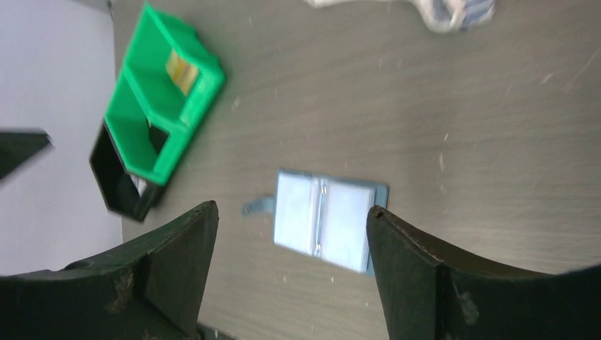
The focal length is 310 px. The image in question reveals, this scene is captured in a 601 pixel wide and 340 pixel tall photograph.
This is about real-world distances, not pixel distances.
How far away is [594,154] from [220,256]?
18.83 inches

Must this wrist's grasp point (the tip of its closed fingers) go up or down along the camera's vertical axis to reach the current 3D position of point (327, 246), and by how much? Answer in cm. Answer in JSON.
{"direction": "down", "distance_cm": 7.1}

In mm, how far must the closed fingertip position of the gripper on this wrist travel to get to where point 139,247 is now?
73

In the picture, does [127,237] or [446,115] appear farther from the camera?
[127,237]

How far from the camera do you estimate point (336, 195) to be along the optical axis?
0.365 meters

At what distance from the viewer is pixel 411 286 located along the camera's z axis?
3.70 inches

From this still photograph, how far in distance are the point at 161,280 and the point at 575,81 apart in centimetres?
31.9

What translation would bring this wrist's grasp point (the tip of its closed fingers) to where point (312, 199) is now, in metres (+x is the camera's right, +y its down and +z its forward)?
(0.023, 0.014, 0.237)

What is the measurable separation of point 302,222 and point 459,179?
0.189m

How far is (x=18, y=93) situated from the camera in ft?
2.129

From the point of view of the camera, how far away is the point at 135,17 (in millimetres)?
670

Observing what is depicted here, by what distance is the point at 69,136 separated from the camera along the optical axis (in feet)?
2.352

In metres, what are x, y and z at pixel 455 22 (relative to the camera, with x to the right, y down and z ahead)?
(0.142, -0.136, 0.271)

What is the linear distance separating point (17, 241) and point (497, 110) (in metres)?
0.878

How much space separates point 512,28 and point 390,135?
0.457 feet

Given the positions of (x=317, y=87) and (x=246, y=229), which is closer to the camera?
(x=317, y=87)

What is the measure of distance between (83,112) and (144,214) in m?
0.345

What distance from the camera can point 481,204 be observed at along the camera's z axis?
0.921ft

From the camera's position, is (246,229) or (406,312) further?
(246,229)

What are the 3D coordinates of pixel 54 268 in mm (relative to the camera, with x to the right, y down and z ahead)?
(-552, 216, 690)

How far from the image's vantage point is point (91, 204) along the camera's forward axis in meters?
0.750

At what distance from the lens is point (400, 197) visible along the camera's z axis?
0.327 metres

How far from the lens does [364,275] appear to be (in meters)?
0.354

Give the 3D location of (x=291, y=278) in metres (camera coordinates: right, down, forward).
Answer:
(-0.007, 0.143, 0.420)

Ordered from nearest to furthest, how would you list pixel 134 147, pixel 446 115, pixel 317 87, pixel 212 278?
1. pixel 446 115
2. pixel 317 87
3. pixel 212 278
4. pixel 134 147

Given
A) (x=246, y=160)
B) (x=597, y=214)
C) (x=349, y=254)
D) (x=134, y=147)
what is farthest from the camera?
(x=134, y=147)

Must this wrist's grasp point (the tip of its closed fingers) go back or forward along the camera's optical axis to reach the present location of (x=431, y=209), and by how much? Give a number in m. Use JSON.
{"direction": "forward", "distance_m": 0.158}
